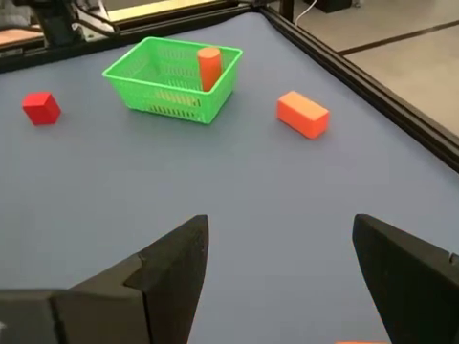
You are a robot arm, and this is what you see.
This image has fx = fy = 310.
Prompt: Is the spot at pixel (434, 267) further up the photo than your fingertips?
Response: No.

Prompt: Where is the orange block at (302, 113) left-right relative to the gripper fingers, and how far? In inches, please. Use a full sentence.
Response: For the fingers to line up with the orange block at (302, 113), the hand should shift 1.9 inches to the right.

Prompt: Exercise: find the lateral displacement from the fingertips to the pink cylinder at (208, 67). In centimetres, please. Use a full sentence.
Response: The TCP must translate sideways to align with the pink cylinder at (208, 67), by 6.7 centimetres to the left.

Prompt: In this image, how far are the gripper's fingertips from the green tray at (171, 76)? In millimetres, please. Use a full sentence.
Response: Measured at the fingertips, my distance to the green tray at (171, 76) is 413 millimetres.

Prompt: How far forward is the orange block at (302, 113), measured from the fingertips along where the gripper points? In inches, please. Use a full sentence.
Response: Ignoring sideways offset, the orange block at (302, 113) is ahead of the fingertips along the tool axis by 10.4 inches.

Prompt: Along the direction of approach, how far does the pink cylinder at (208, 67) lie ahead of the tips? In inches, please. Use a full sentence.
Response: Looking down the gripper's axis, the fingertips are behind the pink cylinder at (208, 67) by 12.9 inches.

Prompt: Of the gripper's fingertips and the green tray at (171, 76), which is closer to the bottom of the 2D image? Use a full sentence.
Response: The gripper's fingertips are nearer the bottom of the 2D image than the green tray at (171, 76).

